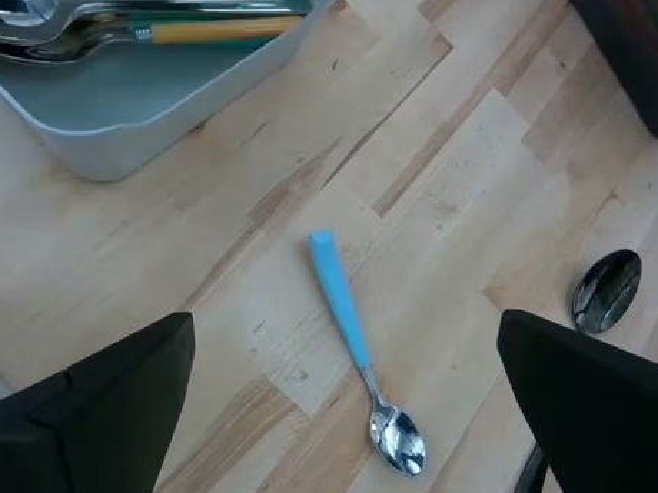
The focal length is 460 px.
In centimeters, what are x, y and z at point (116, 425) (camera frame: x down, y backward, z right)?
(2.8, -7.1, -3.4)

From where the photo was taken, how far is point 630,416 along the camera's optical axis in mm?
72

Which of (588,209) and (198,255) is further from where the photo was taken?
(588,209)

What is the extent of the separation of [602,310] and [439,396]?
141mm

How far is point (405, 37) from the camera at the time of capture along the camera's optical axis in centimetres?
35.7

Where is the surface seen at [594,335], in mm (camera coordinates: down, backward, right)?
(66, -354, 198)

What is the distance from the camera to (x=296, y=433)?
26.9 centimetres

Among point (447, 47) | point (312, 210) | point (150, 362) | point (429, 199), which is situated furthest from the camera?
point (447, 47)

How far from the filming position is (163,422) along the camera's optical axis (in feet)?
0.292

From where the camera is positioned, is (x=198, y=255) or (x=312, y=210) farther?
(x=312, y=210)

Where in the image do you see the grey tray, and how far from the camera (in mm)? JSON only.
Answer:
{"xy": [116, 130], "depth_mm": 198}

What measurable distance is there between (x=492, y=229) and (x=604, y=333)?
0.120 m

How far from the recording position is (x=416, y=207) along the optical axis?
1.077ft

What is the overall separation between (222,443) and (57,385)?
208mm

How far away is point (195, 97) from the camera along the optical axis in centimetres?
23.8

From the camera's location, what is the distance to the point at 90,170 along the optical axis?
0.239 meters

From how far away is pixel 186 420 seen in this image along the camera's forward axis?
251mm

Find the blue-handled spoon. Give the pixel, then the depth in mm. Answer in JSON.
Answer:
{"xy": [342, 297], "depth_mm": 285}

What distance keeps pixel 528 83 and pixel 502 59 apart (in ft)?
0.097
